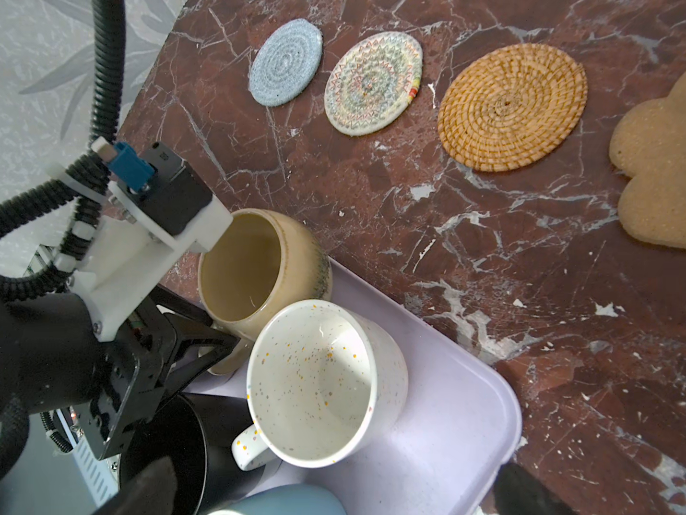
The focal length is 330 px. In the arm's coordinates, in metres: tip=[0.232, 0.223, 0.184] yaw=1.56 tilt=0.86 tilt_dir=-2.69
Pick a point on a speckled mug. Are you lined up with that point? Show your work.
Speckled mug: at (326, 389)
Going straight down, the gripper lands at: (431, 422)
Gap right in the picture: about -0.083 m
Gap up in the picture: about 0.022 m
Picture right, in the arm's axes = (cos(yaw), sin(yaw)) = (cos(1.56), sin(1.56)) = (0.011, 1.000)
Picture up, in the arm's axes = (-sin(yaw), cos(yaw)) = (-1.000, 0.011)
Move = gap right * picture right + gap up * picture up = -0.083 * (0.011, 1.000) + 0.022 * (-1.000, 0.011) = (-0.023, -0.083) m
Target = tip + move = (0.232, 0.223) + (-0.023, -0.083) = (0.209, 0.140) m
Length of the move = sqrt((-0.023)^2 + (-0.083)^2) = 0.086 m
Lined up (within 0.02 m)? 0.086 >= 0.02, so no
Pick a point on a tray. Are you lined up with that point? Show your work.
Tray: at (409, 487)
Going straight down, the gripper lands at: (431, 422)
Gap right in the picture: about -0.020 m
Gap up in the picture: about -0.043 m
Picture right, in the arm's axes = (cos(yaw), sin(yaw)) = (cos(1.56), sin(1.56)) = (0.011, 1.000)
Picture up, in the arm's axes = (-sin(yaw), cos(yaw)) = (-1.000, 0.011)
Move = gap right * picture right + gap up * picture up = -0.020 * (0.011, 1.000) + (-0.043) * (-1.000, 0.011) = (0.043, -0.020) m
Target = tip + move = (0.232, 0.223) + (0.043, -0.020) = (0.275, 0.203) m
Length of the move = sqrt(0.043^2 + (-0.020)^2) = 0.047 m
Lined up (within 0.02 m)? 0.047 >= 0.02, so no
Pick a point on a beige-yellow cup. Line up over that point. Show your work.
Beige-yellow cup: at (288, 271)
Going straight down, the gripper lands at: (431, 422)
Gap right in the picture: about -0.074 m
Gap up in the picture: about 0.097 m
Picture right, in the arm's axes = (cos(yaw), sin(yaw)) = (cos(1.56), sin(1.56)) = (0.011, 1.000)
Picture up, in the arm's axes = (-sin(yaw), cos(yaw)) = (-1.000, 0.011)
Move = gap right * picture right + gap up * picture up = -0.074 * (0.011, 1.000) + 0.097 * (-1.000, 0.011) = (-0.098, -0.073) m
Target = tip + move = (0.232, 0.223) + (-0.098, -0.073) = (0.134, 0.150) m
Length of the move = sqrt((-0.098)^2 + (-0.073)^2) = 0.122 m
Already lined up (within 0.02 m)? 0.122 >= 0.02, so no
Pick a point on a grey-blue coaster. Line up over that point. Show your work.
Grey-blue coaster: at (288, 58)
Going straight down, the gripper lands at: (431, 422)
Gap right in the picture: about -0.132 m
Gap up in the picture: about 0.384 m
Picture right, in the arm's axes = (cos(yaw), sin(yaw)) = (cos(1.56), sin(1.56)) = (0.011, 1.000)
Picture up, in the arm's axes = (-sin(yaw), cos(yaw)) = (-1.000, 0.011)
Move = gap right * picture right + gap up * picture up = -0.132 * (0.011, 1.000) + 0.384 * (-1.000, 0.011) = (-0.385, -0.128) m
Target = tip + move = (0.232, 0.223) + (-0.385, -0.128) = (-0.153, 0.095) m
Length of the move = sqrt((-0.385)^2 + (-0.128)^2) = 0.406 m
Already lined up (within 0.02 m)? 0.406 >= 0.02, so no
